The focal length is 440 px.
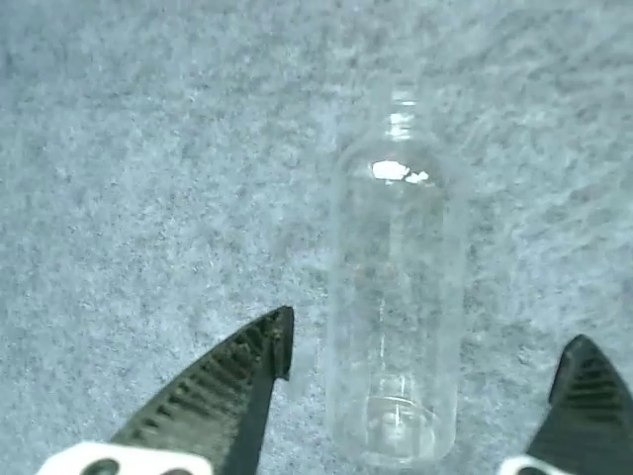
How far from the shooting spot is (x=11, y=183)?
25.1 cm

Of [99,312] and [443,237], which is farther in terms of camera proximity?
[99,312]

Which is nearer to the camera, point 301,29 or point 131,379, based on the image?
point 301,29

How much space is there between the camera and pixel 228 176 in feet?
0.614

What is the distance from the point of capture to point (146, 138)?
8.06 inches

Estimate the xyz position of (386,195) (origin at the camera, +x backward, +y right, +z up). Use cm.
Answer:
(-15.9, 2.1, 1.5)

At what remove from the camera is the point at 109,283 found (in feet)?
0.742

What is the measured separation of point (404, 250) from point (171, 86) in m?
0.124

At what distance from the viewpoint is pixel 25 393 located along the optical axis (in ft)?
0.886

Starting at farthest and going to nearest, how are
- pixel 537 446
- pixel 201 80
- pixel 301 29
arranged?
pixel 201 80, pixel 301 29, pixel 537 446

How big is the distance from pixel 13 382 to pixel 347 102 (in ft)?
0.881

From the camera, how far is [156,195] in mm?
206

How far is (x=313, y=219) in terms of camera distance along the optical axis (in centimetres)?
17.3

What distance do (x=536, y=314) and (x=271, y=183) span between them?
10.7 centimetres

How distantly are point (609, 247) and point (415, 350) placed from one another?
7.0 cm

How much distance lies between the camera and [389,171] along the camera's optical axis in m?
0.158

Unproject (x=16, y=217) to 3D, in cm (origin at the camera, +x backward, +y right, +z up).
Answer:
(-25.3, -17.6, 1.2)

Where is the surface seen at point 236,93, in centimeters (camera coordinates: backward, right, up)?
(-18.1, -3.7, 5.9)

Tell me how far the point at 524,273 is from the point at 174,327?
15.4 centimetres

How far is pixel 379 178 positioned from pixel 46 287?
0.202 meters

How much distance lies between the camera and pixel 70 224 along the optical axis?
0.234 meters

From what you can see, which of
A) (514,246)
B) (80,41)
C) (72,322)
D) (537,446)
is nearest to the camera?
(537,446)

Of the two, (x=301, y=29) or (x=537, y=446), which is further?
(x=301, y=29)
